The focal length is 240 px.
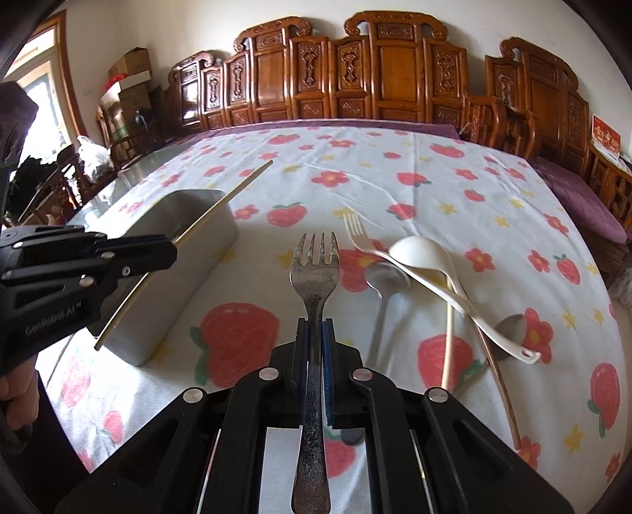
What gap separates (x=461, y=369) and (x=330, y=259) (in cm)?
12.7

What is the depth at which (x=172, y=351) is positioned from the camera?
0.588 ft

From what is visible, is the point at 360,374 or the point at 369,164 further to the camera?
the point at 369,164

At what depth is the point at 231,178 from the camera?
1.332 feet

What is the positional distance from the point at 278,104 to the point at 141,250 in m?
1.386

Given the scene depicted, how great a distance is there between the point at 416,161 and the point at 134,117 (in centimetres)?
203.0

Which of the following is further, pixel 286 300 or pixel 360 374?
pixel 286 300

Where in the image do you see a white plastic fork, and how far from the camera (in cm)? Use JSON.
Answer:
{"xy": [357, 233], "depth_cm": 25.7}

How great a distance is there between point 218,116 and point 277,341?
1662 mm

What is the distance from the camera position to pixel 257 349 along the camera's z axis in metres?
0.177

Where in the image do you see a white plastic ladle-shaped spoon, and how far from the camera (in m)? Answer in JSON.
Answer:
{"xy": [418, 251], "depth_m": 0.199}

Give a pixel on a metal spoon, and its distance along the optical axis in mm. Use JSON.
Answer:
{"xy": [389, 276], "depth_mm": 206}

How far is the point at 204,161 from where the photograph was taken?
0.520m

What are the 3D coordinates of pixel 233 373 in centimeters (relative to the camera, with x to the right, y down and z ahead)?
(-6.2, 8.0, 16.4)

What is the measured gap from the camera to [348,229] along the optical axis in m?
0.263

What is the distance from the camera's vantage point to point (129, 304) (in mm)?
149

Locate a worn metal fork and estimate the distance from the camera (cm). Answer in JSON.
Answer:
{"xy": [313, 260], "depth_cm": 13.7}

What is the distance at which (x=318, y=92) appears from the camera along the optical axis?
104.0 cm

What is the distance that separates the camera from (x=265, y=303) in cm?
20.7

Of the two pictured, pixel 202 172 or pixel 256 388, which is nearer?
pixel 256 388

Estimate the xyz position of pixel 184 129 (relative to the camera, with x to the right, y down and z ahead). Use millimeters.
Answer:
(-990, -1047, 1442)
